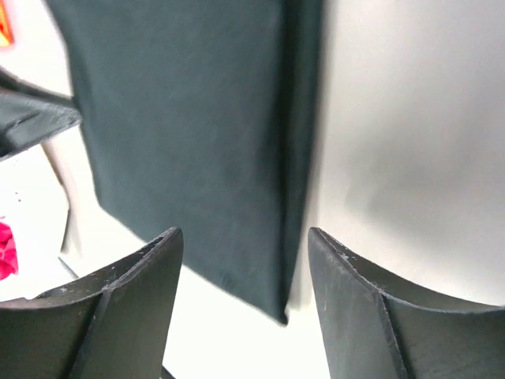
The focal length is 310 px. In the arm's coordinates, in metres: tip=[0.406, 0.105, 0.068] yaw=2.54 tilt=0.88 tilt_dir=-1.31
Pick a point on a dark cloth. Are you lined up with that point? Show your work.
Dark cloth: at (195, 91)
Spot straight below the gripper: (296, 208)
Error right in the picture ≈ -0.068 m
Error up in the picture ≈ 0.064 m
Picture right, in the arm's axes = (cos(yaw), sin(yaw)) = (cos(2.54), sin(2.54)) = (-0.824, 0.566)
Picture up, in the arm's axes = (-sin(yaw), cos(yaw)) = (-0.566, -0.824)
Move = error right × picture right + error up × picture up = -0.068 × (-0.824, 0.566) + 0.064 × (-0.566, -0.824) = (0.020, -0.091) m
New position = tip + move = (0.406, 0.105) + (0.020, -0.091) = (0.426, 0.014) m
Length of the move = √(0.020² + (-0.091)²) = 0.093 m
Lined up (within 0.02 m)? 0.093 ≥ 0.02, so no
